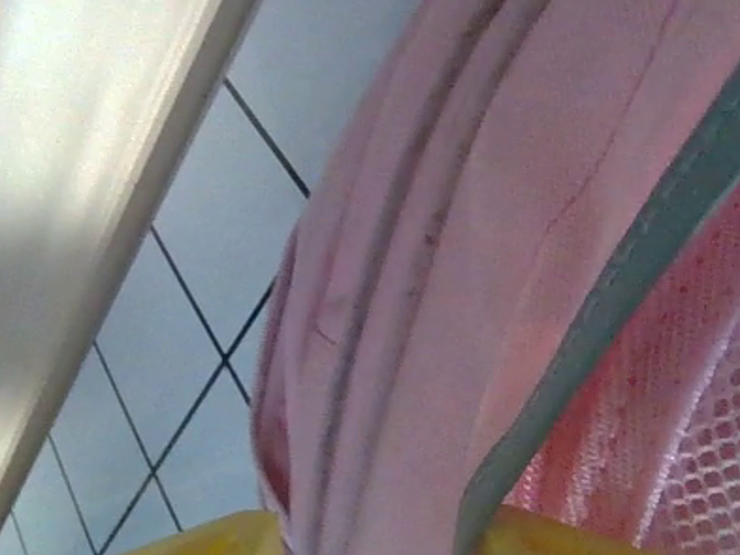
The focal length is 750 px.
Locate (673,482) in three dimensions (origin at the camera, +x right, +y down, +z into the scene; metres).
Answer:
(0.048, 0.032, 0.118)

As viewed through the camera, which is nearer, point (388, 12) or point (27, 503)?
point (388, 12)

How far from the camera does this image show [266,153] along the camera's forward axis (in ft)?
1.138

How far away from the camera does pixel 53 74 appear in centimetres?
34.9

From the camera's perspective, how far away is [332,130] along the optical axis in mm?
317

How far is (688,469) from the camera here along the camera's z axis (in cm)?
11.7

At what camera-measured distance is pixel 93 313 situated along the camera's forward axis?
470 mm

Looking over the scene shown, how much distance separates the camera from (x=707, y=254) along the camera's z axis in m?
0.114

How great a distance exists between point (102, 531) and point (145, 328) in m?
0.143

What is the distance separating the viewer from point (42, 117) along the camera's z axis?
0.362 metres

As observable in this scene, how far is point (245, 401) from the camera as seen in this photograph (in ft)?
1.189

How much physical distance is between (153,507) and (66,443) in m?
0.112

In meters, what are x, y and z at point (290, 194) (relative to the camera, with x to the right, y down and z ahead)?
(-0.036, -0.038, 0.336)

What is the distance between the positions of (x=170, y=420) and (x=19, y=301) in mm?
126

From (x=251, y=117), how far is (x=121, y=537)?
269 mm

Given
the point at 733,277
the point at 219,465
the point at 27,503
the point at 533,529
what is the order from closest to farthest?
the point at 533,529
the point at 733,277
the point at 219,465
the point at 27,503

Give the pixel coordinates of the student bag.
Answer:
(509, 189)

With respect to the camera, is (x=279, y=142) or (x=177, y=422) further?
(x=177, y=422)
